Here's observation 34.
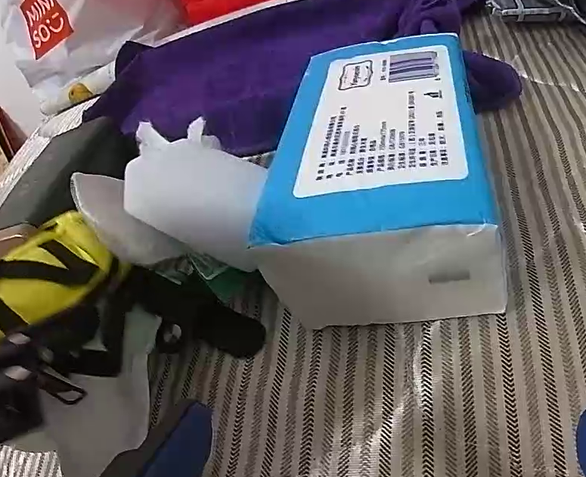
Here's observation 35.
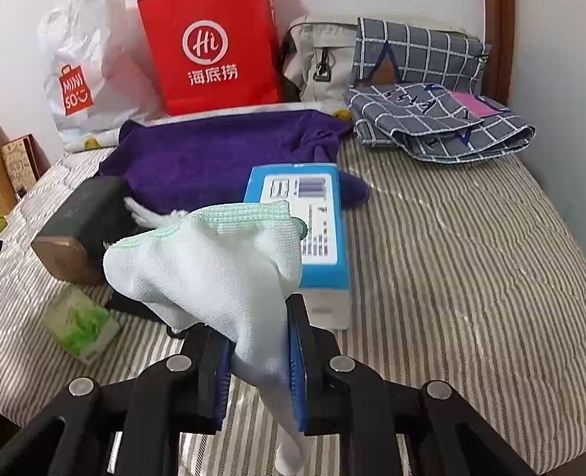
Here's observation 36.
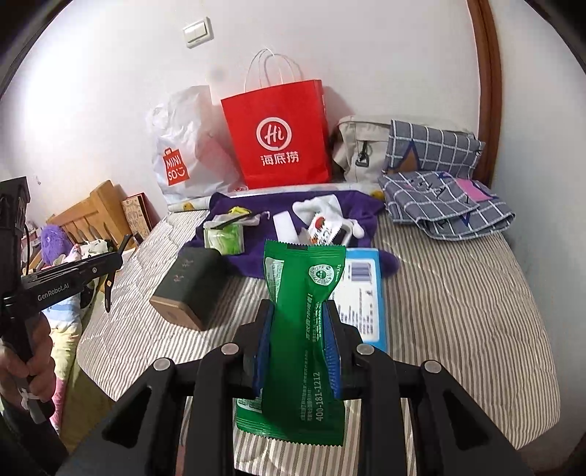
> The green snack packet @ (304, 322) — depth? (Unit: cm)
11.1 centimeters
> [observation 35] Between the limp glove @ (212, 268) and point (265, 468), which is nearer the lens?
The limp glove @ (212, 268)
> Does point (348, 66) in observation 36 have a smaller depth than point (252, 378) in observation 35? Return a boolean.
False
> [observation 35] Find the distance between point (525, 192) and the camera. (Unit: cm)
35.9 centimeters
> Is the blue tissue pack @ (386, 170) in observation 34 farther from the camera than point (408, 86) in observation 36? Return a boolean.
False
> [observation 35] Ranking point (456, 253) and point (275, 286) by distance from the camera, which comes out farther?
Point (456, 253)
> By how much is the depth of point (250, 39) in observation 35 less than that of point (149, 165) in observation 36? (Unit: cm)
23.5 centimeters
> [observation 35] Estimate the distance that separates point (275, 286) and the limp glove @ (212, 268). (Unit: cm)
2.1 centimeters
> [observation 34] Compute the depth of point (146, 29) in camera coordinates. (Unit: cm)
55.4 centimeters
